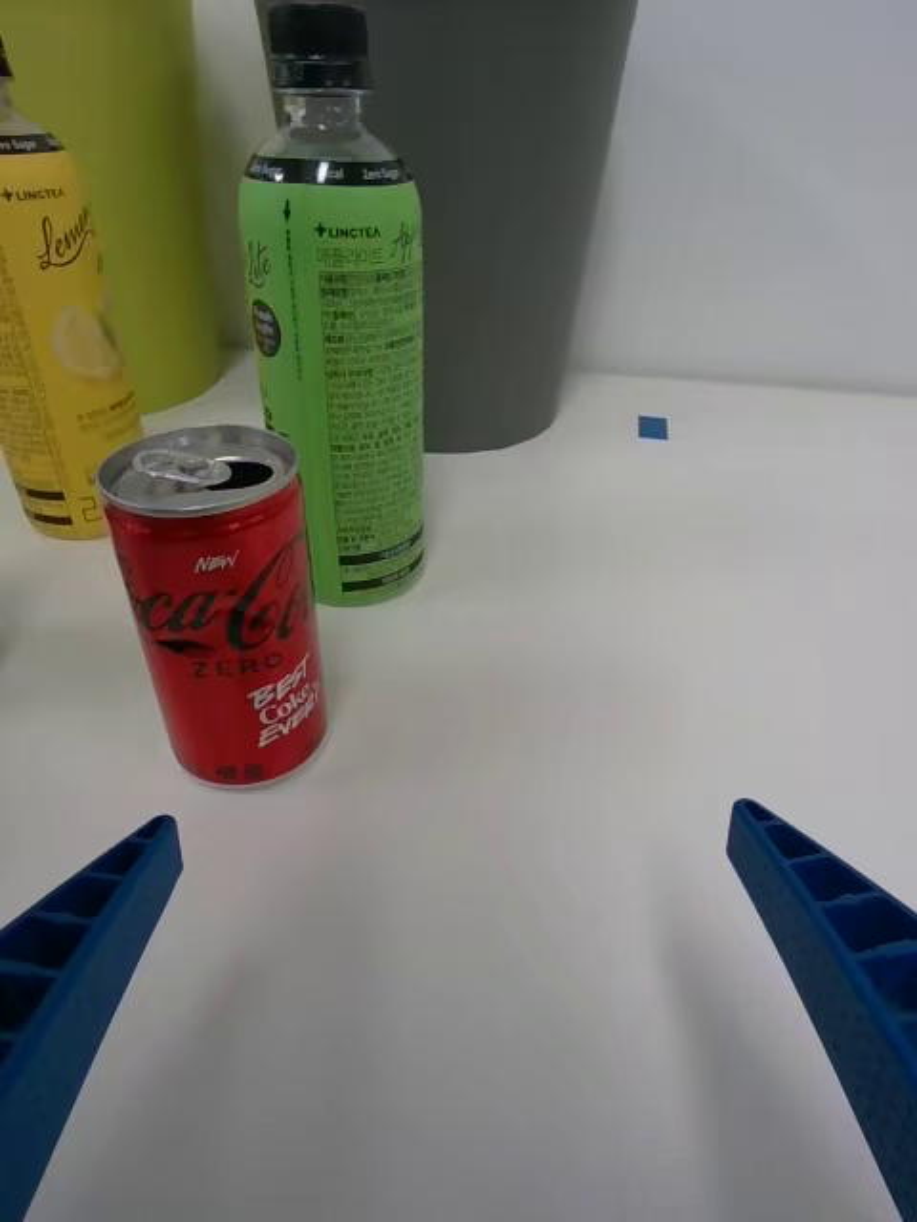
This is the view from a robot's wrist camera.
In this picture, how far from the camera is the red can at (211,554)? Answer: 18.9 centimeters from the camera.
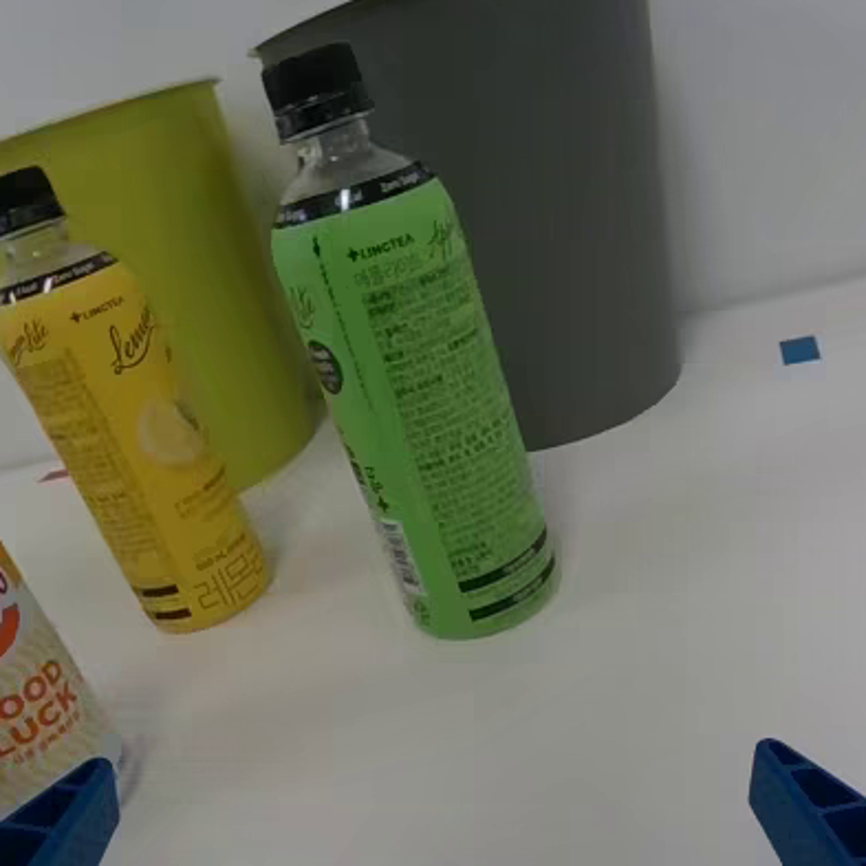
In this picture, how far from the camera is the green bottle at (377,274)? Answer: 26.7 centimeters from the camera.
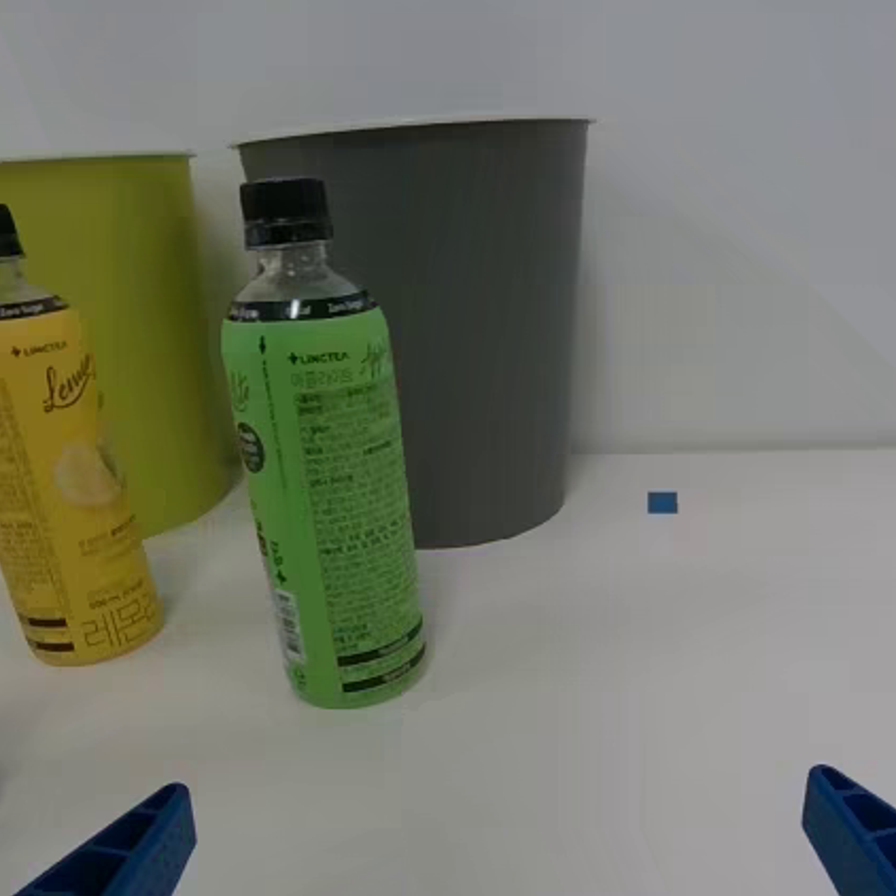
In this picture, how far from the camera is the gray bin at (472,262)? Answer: 42.7 centimeters from the camera.
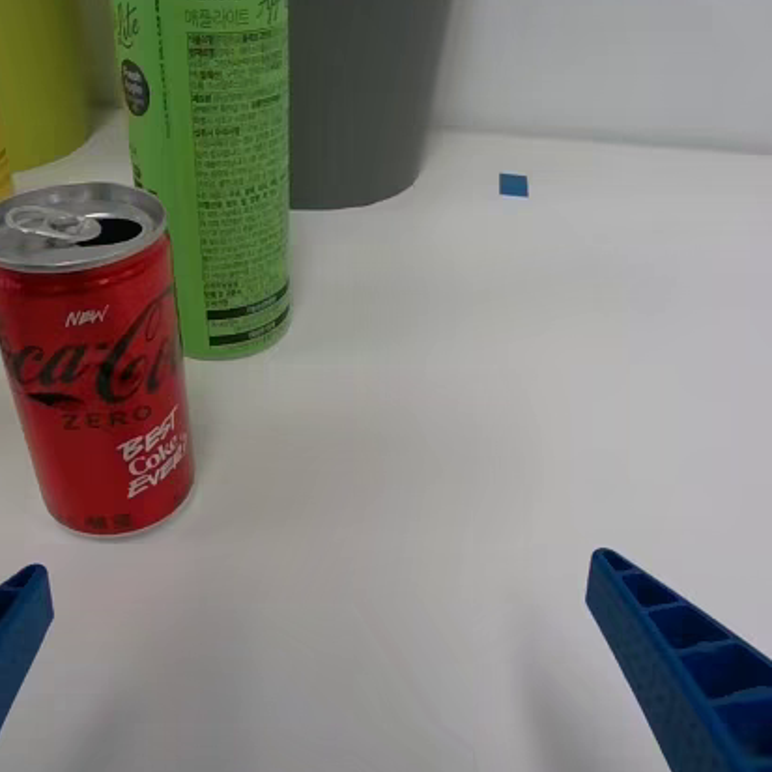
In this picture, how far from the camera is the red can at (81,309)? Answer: 18.9 centimeters from the camera.
